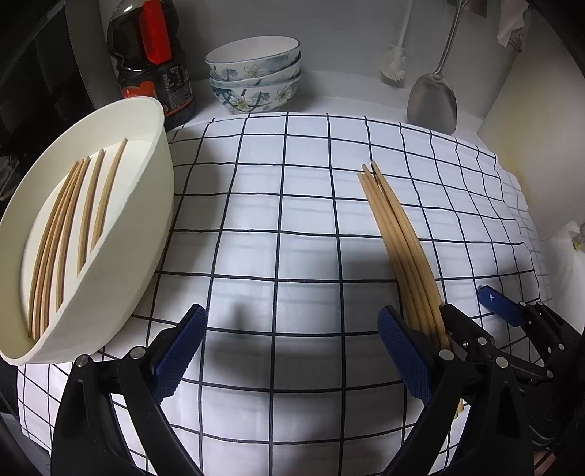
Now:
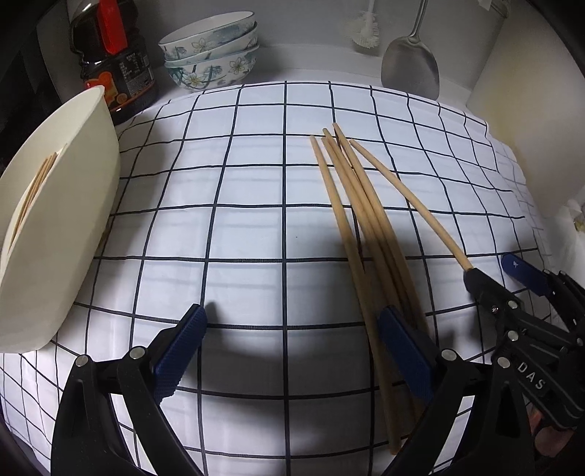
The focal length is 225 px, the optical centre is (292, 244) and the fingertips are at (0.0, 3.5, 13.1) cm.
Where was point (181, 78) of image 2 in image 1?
[228, 99]
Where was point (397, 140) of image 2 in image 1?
[422, 176]
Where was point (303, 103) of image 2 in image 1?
[344, 138]
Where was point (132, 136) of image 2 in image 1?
[179, 151]
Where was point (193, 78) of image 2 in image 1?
[241, 101]
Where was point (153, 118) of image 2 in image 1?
[200, 136]
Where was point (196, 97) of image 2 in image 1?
[243, 120]
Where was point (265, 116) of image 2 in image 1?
[313, 149]
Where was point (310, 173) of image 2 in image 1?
[356, 207]
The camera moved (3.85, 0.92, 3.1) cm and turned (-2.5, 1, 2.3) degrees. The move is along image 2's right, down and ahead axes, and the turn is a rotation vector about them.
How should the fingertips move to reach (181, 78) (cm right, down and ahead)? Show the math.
In image 1: (228, 99)
Lens distortion: too large to triangulate
Estimated depth ≈ 17.7 cm
Right of the camera ≈ -12.4 cm
Down from the camera ≈ -18.6 cm
Offset = (right, down, depth) − fingertips = (-12.4, -18.6, 17.7) − (0.0, 3.5, 13.1) = (-12.4, -22.1, 4.6) cm
Between the fingers? no
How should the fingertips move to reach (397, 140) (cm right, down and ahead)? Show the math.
In image 1: (422, 176)
Lens distortion: too large to triangulate
Estimated depth ≈ 18.7 cm
Right of the camera ≈ 10.3 cm
Down from the camera ≈ -10.3 cm
Offset = (right, down, depth) − fingertips = (10.3, -10.3, 18.7) − (0.0, 3.5, 13.1) = (10.3, -13.8, 5.6) cm
Between the fingers? no
